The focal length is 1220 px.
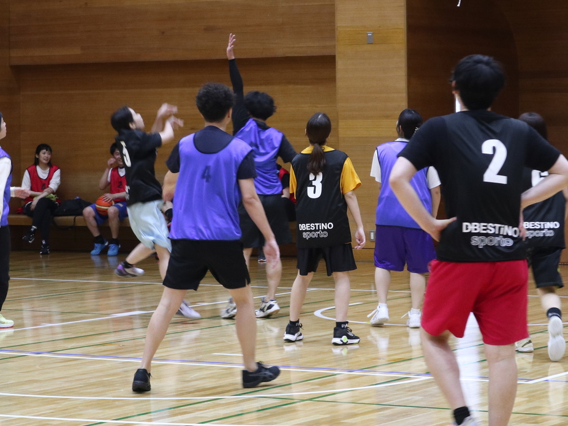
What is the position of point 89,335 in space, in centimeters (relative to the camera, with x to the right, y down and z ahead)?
(-153, 97, 972)

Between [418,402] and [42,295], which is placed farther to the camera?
[42,295]

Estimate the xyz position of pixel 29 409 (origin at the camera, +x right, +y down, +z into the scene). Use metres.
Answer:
(-1.42, 1.09, 6.88)

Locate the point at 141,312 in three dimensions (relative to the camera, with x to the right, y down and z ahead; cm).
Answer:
(-128, 89, 1107)

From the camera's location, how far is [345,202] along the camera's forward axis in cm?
885

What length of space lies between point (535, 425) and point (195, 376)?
243cm

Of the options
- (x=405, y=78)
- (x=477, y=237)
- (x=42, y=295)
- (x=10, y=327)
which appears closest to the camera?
(x=477, y=237)

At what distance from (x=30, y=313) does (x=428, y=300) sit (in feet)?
21.6

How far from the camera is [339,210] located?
8.79 meters

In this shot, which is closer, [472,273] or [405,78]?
[472,273]

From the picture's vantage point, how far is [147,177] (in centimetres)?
1017

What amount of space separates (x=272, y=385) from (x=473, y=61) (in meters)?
2.91

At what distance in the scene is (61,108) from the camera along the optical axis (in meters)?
18.2

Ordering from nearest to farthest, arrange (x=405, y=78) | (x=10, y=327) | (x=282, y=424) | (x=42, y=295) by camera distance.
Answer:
(x=282, y=424) → (x=10, y=327) → (x=42, y=295) → (x=405, y=78)

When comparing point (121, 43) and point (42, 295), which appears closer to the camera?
point (42, 295)

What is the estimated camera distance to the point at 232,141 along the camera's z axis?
6919mm

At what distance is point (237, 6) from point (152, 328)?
33.3ft

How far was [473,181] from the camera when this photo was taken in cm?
510

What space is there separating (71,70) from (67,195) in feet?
6.12

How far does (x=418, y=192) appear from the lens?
29.5 feet

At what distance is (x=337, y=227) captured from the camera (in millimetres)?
8823

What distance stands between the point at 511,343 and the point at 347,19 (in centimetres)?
1047

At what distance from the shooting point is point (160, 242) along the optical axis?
10331 mm
